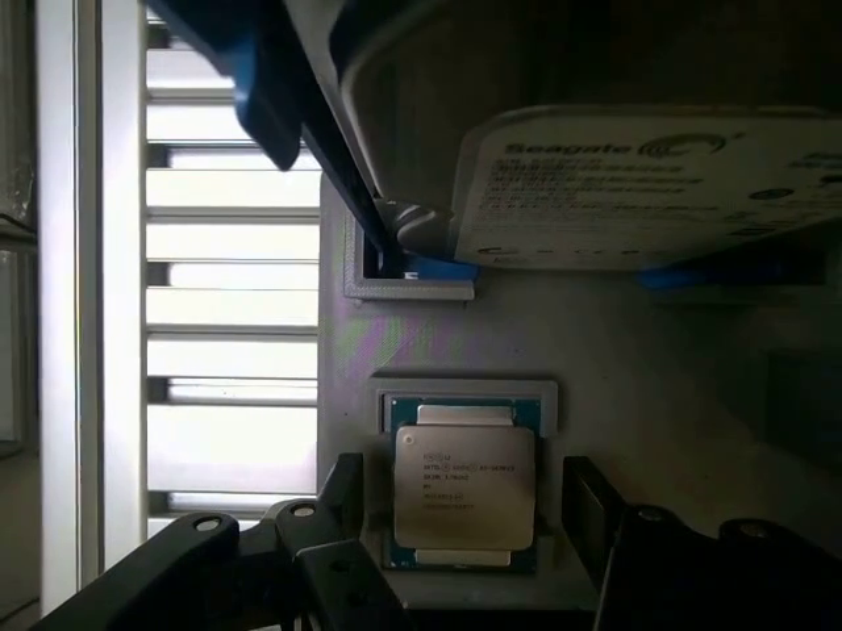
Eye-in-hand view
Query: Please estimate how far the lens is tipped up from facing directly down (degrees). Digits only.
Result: 4
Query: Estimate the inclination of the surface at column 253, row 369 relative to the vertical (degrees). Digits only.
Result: 90
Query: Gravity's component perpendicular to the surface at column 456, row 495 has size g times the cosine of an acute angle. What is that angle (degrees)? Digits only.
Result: 4
